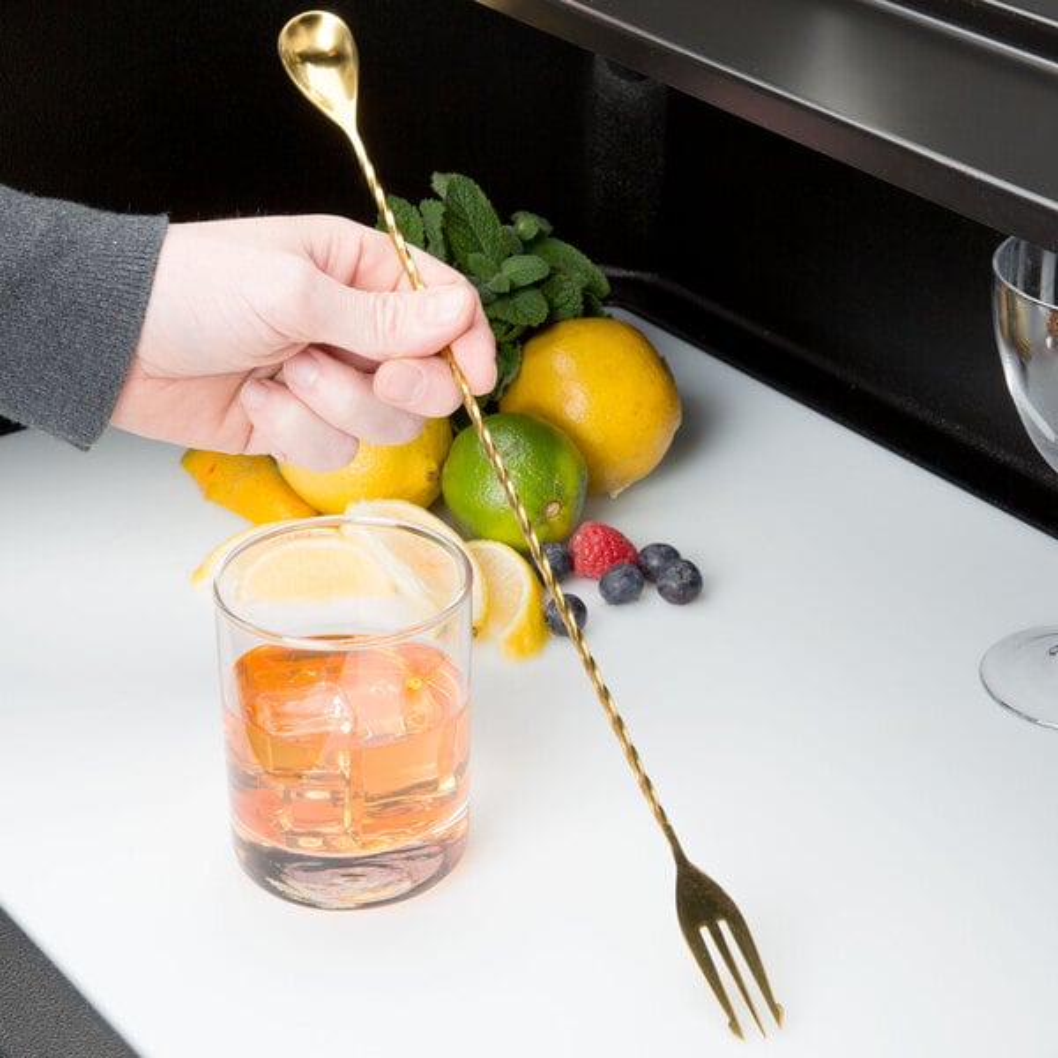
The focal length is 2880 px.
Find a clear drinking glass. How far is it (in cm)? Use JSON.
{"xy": [344, 707], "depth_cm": 84.4}
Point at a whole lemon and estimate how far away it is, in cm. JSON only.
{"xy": [600, 395], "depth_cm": 105.2}
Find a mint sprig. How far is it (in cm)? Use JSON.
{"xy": [503, 265], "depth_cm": 106.9}
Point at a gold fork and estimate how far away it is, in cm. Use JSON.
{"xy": [695, 893], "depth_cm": 81.9}
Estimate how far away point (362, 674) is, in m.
0.848
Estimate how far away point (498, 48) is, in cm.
117.1
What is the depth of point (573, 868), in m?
0.866
